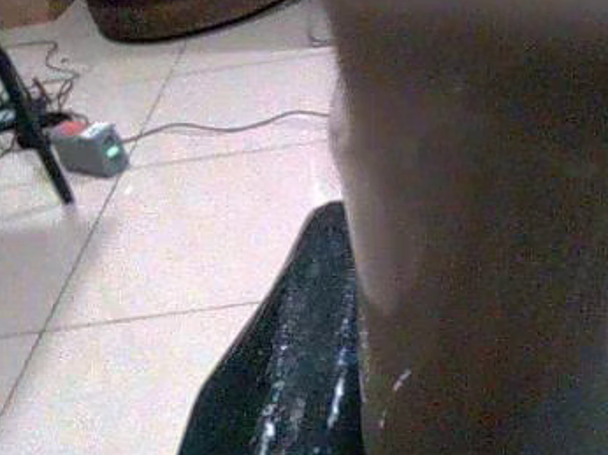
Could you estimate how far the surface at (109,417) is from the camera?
102.9 centimetres
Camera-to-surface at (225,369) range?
6.8 centimetres
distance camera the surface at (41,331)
120.3 centimetres
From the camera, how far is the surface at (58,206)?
148.2 centimetres
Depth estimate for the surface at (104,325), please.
117.6 centimetres
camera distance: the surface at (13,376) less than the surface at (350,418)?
no
